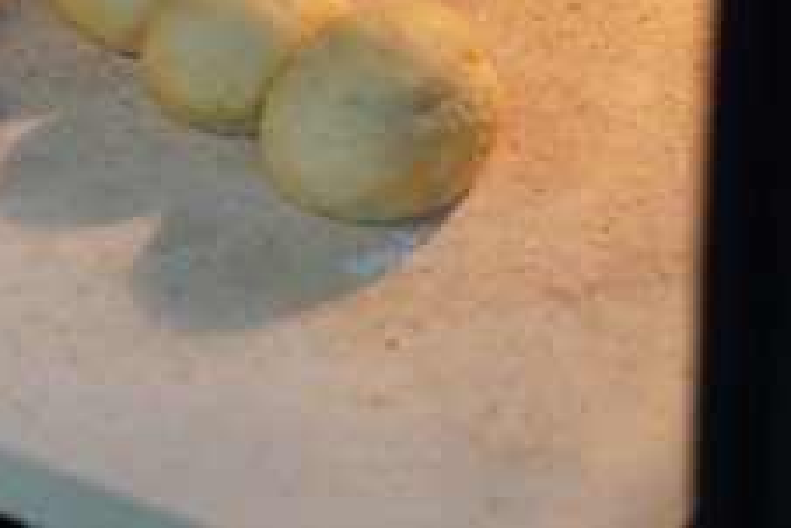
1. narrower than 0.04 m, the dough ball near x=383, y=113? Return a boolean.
False
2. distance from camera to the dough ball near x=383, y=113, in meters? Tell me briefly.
Roughly 1.101 m.
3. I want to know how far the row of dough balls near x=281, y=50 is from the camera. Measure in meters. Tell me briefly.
1.133 m or so.
